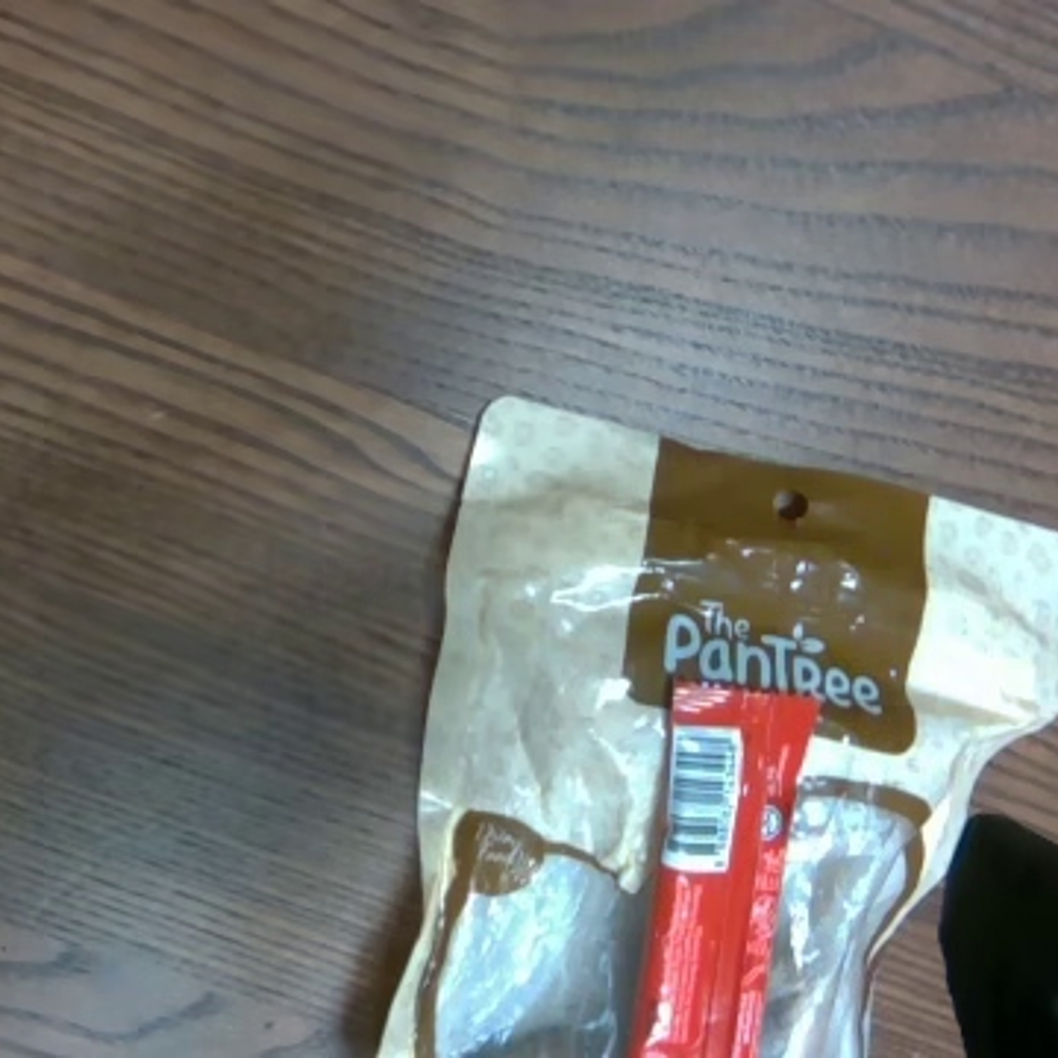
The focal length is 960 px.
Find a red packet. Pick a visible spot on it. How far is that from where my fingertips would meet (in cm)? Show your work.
Where the fingertips would meet: pixel (413, 868), depth ≈ 9.5 cm
Red packet: pixel (736, 730), depth ≈ 21.3 cm
Ahead = object depth - fingertip depth = 21.3 - 9.5 = 11.8 cm
Right of the fingertips ≈ 7.1 cm
Down from the fingertips ≈ 1.1 cm
Total distance = √(ahead² + right² + down²) = √(11.8² + 7.1² + 1.1²) = 13.8 cm
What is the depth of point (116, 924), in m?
0.248
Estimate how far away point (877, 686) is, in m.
0.222
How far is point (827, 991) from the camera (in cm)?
23.5
